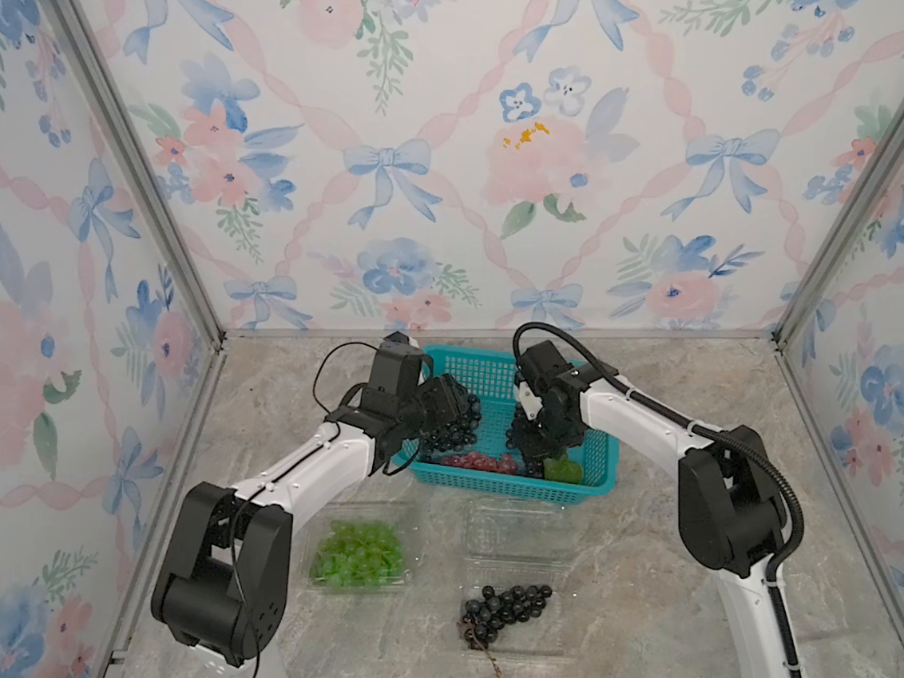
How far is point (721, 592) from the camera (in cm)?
64.3
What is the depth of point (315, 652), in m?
0.84
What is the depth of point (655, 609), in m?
0.88
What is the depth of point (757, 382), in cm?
115.8
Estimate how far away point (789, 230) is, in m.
1.08
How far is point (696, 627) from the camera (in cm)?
86.7
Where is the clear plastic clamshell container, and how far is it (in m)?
(351, 548), 0.871 m
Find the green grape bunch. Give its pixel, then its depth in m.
(352, 554), 0.862 m
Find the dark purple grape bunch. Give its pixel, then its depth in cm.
(483, 618), 83.0 cm
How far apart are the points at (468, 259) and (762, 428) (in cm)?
62.5
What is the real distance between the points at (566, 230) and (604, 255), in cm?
9.5
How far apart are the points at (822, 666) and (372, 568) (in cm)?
64.7
